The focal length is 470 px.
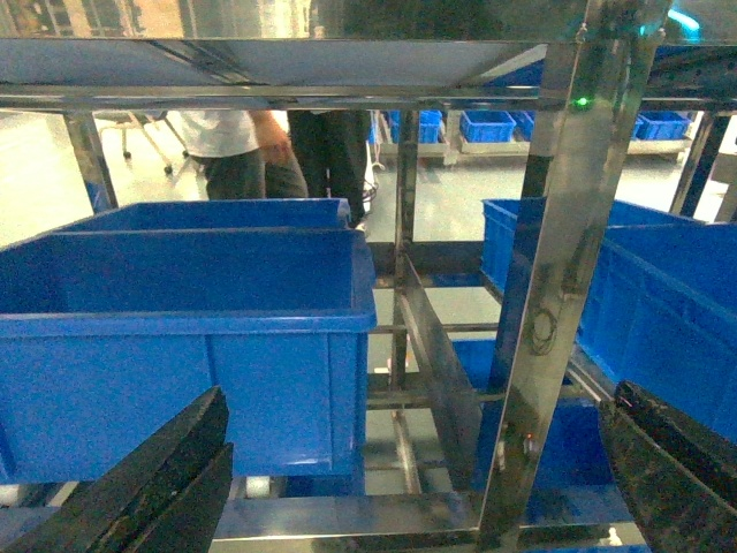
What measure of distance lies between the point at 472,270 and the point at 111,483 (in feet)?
3.575

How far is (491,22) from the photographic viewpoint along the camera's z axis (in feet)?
0.670

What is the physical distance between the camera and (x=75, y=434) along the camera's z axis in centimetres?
41.5

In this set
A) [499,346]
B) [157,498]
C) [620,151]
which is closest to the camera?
[157,498]

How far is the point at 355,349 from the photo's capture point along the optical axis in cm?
39.8

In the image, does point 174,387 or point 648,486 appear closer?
point 648,486

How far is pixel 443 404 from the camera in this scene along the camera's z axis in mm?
610

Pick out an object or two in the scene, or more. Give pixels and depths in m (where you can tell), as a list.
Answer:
- shelf [564,300]
- big blue crate [183,347]: 0.383 m

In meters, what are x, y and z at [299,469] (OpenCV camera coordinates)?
(-0.075, 0.171, 0.437)

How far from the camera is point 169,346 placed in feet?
1.256

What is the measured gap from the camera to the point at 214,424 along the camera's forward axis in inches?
3.63

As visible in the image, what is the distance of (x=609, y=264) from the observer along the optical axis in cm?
57.5

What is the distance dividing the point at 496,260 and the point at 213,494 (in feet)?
3.183

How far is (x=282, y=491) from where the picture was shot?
44.5cm

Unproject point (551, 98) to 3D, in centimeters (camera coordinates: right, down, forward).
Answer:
(8.8, -9.8, 23.9)

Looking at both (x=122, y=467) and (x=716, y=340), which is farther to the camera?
(x=716, y=340)

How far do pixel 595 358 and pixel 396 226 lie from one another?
0.558 meters

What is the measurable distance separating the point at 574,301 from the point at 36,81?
0.503m
